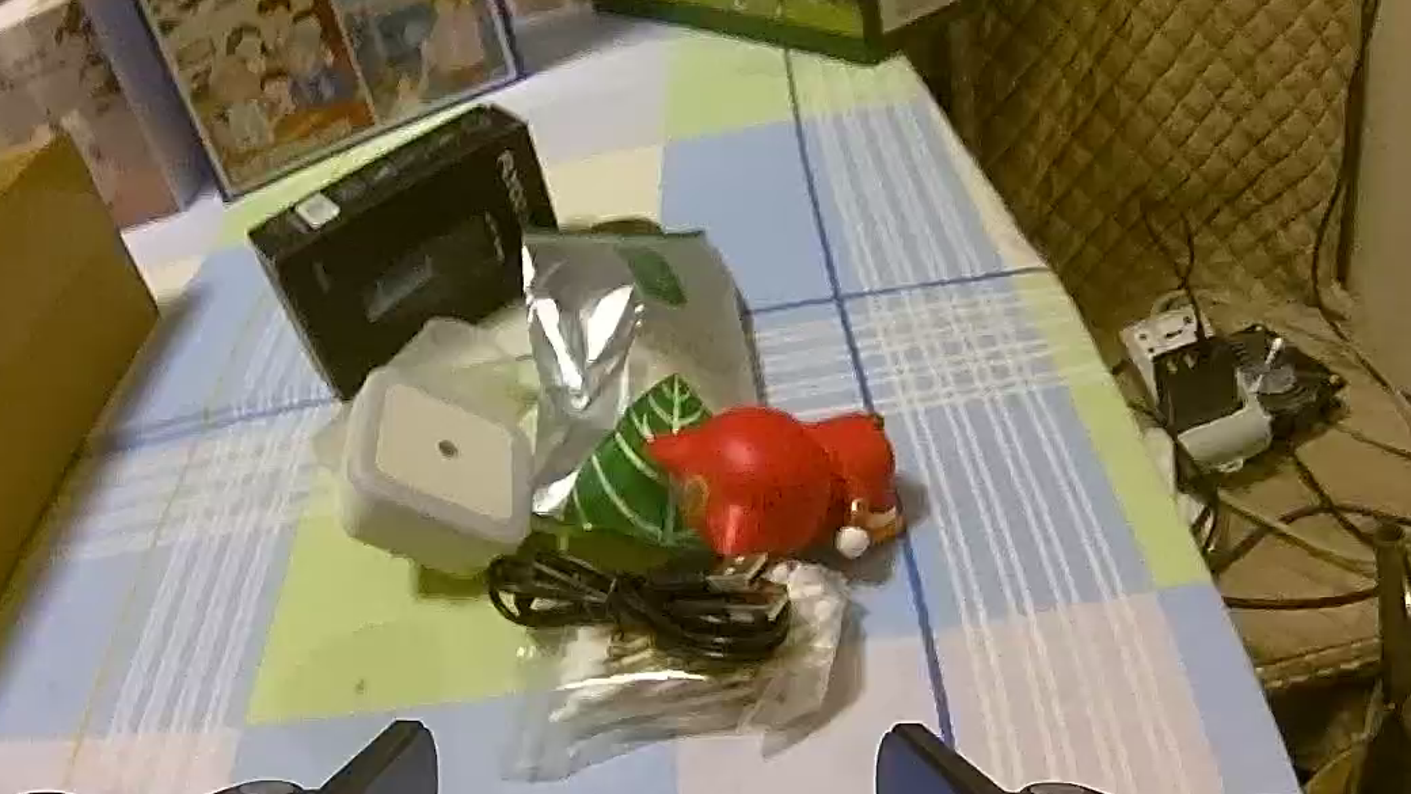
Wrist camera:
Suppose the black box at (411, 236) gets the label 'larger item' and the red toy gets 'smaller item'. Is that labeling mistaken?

No

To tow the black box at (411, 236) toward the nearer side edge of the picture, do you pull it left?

Yes

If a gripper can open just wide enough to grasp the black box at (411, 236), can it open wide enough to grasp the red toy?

Yes

